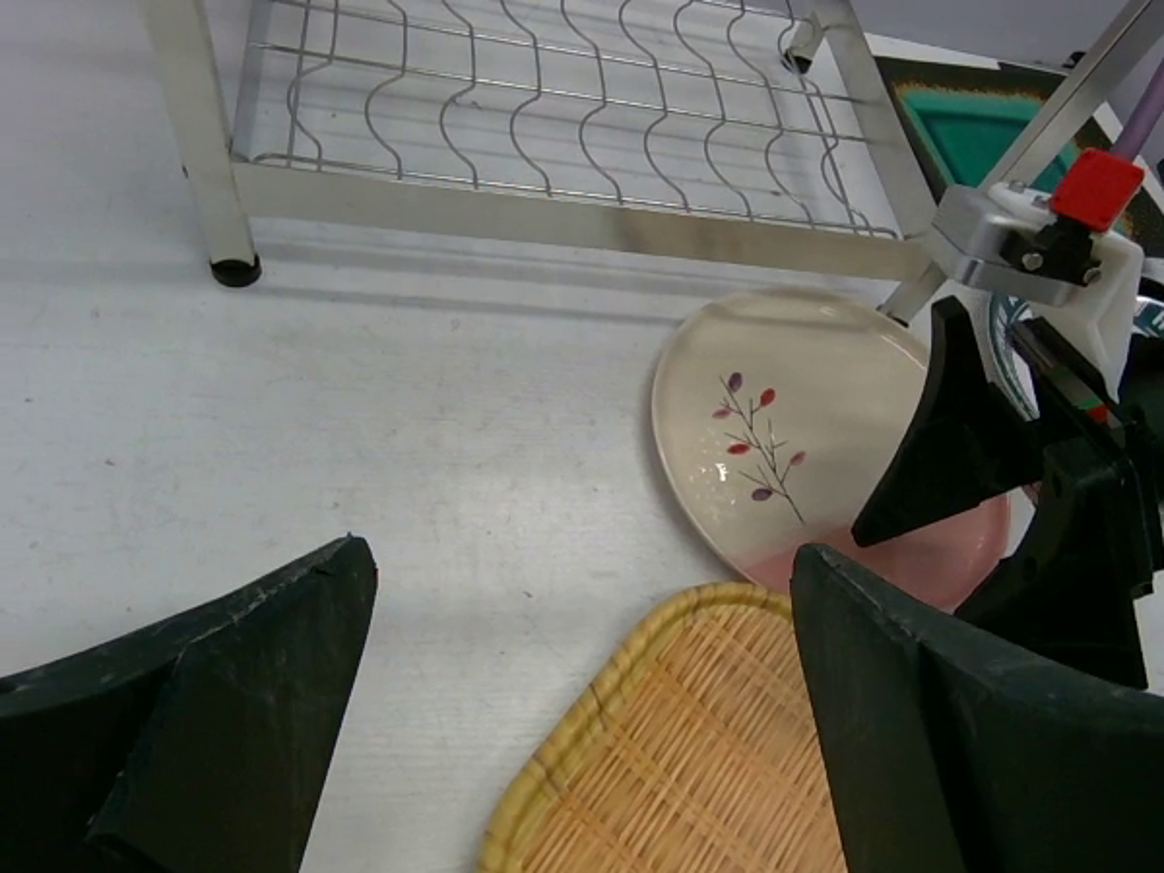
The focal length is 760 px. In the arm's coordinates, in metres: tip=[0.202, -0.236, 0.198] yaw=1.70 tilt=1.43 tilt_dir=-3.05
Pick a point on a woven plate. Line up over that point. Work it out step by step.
Woven plate: at (718, 776)
Spot straight below the gripper: (463, 743)
Gap right in the picture ≈ 0.105 m
Gap up in the picture ≈ -0.010 m
Picture right, in the arm's axes = (cos(yaw), sin(yaw)) = (cos(1.70), sin(1.70)) = (-0.129, 0.992)
Picture up, in the arm's axes = (-sin(yaw), cos(yaw)) = (-0.992, -0.129)
Move = gap right · picture right + gap up · picture up = 0.105 · (-0.129, 0.992) + (-0.010) · (-0.992, -0.129) = (-0.004, 0.105) m
Goal = tip + move = (0.202, -0.236) + (-0.004, 0.105) = (0.198, -0.131) m
Length of the move = √((-0.004)² + 0.105²) = 0.105 m
Lined up before moving (within 0.02 m)? 0.105 ≥ 0.02, so no
